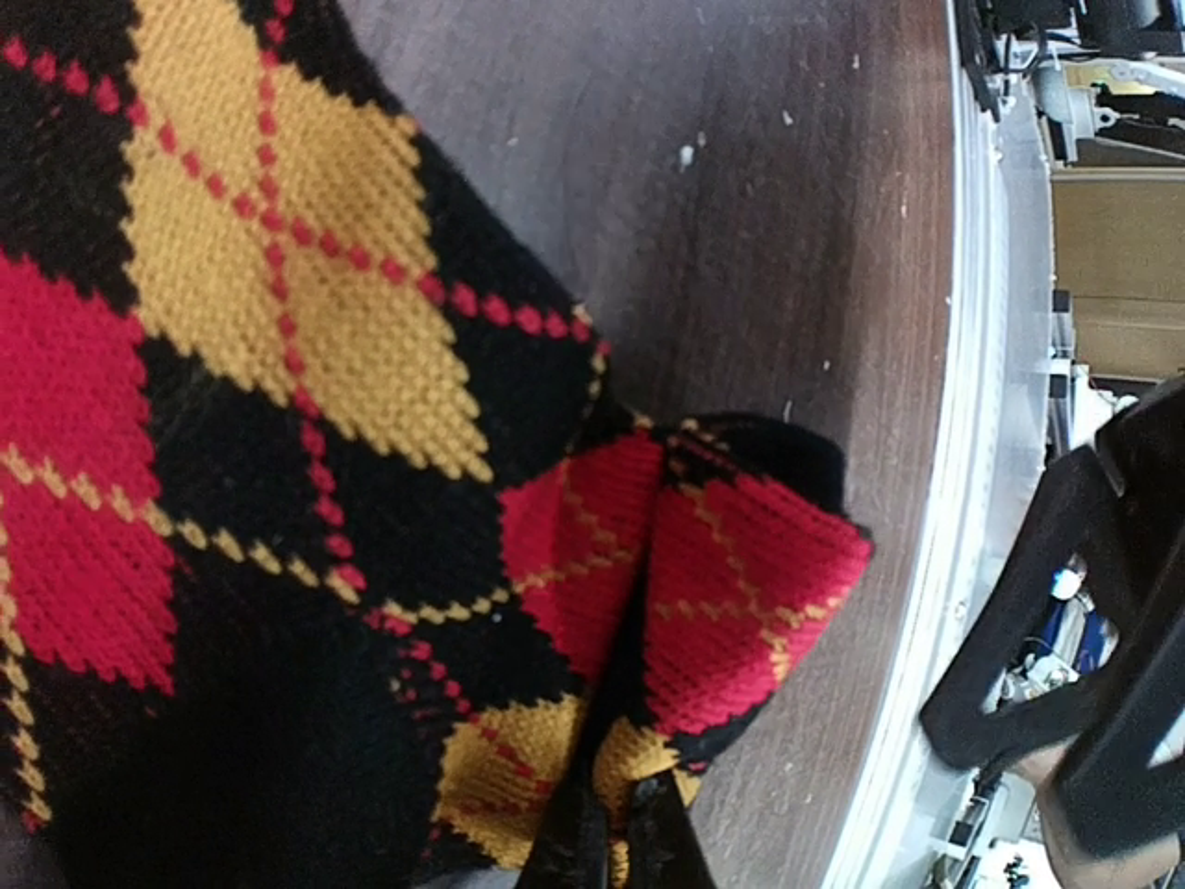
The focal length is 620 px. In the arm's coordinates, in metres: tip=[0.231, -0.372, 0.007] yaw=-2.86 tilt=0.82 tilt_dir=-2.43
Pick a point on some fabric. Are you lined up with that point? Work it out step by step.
Fabric: at (343, 523)
Going straight down, the gripper lands at: (591, 772)
Gap right in the picture: about -0.040 m
Gap up in the picture: about 0.050 m
Picture right, in the arm's axes = (cos(yaw), sin(yaw)) = (cos(-2.86), sin(-2.86)) = (-0.961, -0.278)
Picture up, in the arm's axes = (-sin(yaw), cos(yaw)) = (0.278, -0.961)
Move = gap right * picture right + gap up * picture up = -0.040 * (-0.961, -0.278) + 0.050 * (0.278, -0.961) = (0.052, -0.037) m
New position = tip + move = (0.231, -0.372) + (0.052, -0.037) = (0.283, -0.409) m
Length of the move = sqrt(0.052^2 + (-0.037)^2) = 0.064 m
Lined up (within 0.02 m)? 0.064 >= 0.02, so no
